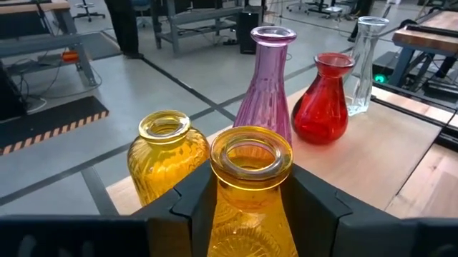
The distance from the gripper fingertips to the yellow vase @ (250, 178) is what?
0.026 metres.
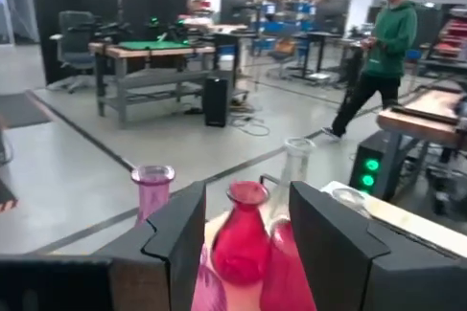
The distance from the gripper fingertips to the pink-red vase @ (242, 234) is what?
0.216 metres.
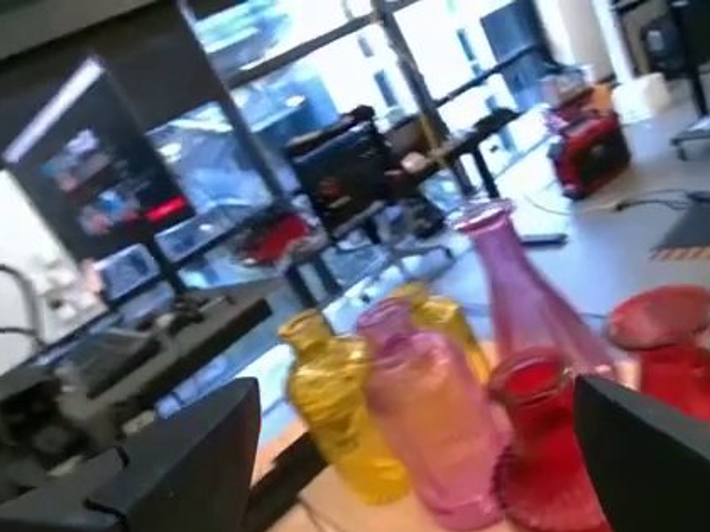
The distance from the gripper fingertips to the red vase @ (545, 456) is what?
0.088 metres.
